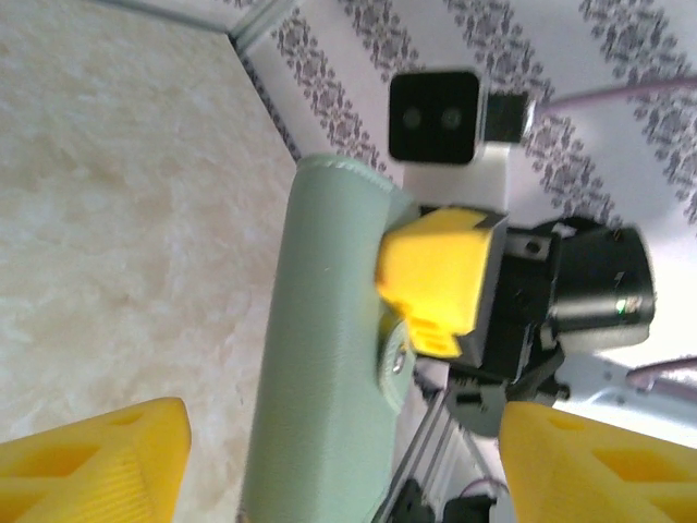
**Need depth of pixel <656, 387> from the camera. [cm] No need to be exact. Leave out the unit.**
28

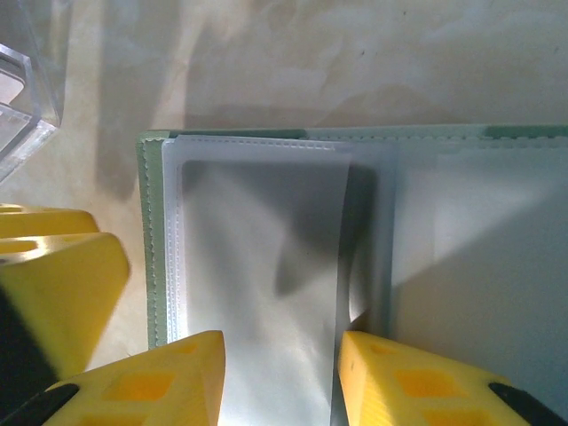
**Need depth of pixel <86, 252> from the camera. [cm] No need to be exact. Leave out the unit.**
9

